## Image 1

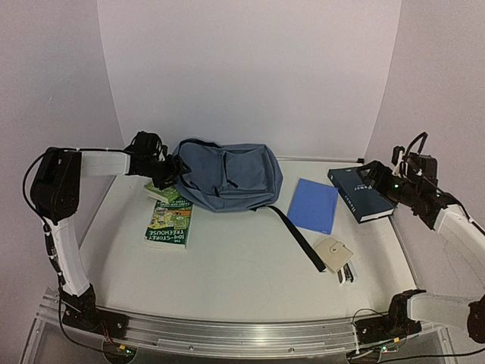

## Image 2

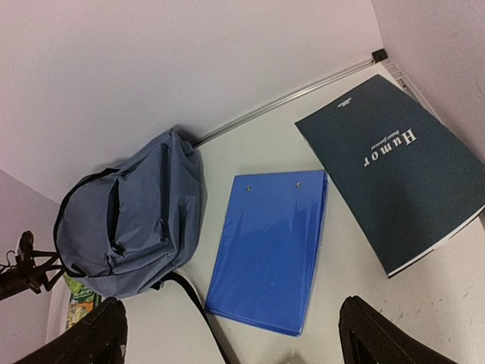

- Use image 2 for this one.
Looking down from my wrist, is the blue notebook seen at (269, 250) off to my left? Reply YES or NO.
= NO
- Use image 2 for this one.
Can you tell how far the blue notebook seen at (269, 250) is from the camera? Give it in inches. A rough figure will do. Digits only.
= 14
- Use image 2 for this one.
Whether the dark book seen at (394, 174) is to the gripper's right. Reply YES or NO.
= YES
